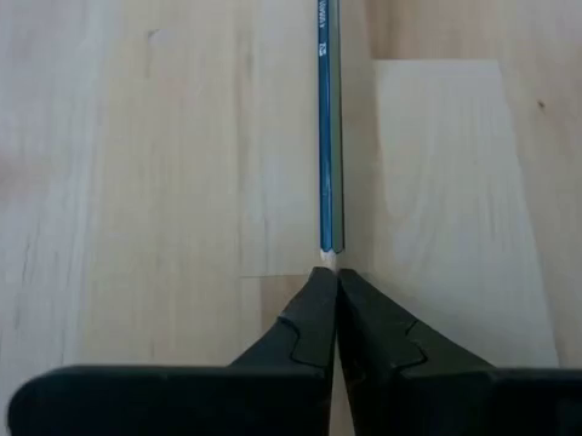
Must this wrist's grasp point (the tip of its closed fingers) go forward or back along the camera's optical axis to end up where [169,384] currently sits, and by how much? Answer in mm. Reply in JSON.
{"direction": "back", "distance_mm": 74}

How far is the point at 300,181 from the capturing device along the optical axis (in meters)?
0.118

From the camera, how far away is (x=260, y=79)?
4.96 inches

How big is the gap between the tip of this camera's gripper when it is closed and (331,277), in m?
0.012

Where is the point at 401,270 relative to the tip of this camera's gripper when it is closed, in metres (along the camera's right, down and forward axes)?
(0.018, -0.005, 0.002)

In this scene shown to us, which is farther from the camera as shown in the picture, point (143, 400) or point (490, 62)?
point (490, 62)

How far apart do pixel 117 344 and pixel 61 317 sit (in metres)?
0.018

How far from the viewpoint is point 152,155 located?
0.396ft

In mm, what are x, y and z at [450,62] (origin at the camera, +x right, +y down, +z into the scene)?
(52, -51, 127)

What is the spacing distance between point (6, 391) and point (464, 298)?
0.128 metres

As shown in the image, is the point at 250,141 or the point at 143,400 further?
the point at 250,141

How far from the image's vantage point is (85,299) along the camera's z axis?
0.366ft

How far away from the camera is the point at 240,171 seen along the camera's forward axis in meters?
0.119

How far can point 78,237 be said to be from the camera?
0.116 m

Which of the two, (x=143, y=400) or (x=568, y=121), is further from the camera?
(x=568, y=121)

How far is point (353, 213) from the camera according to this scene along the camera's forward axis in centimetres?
11.5

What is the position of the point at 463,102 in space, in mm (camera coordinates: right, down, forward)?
(55, -37, 123)

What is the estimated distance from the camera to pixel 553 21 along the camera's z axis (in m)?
0.130

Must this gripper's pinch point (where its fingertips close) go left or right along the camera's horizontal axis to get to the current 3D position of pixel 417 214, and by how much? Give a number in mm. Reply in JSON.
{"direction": "right", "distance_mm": 23}

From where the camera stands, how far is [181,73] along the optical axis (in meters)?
0.127

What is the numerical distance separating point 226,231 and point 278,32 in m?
0.069

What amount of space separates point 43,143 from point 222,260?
6.7 cm

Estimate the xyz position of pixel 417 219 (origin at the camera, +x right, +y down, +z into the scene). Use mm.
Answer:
(37, 1, 115)

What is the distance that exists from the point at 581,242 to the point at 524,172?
26 mm

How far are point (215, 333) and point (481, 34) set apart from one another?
0.420ft
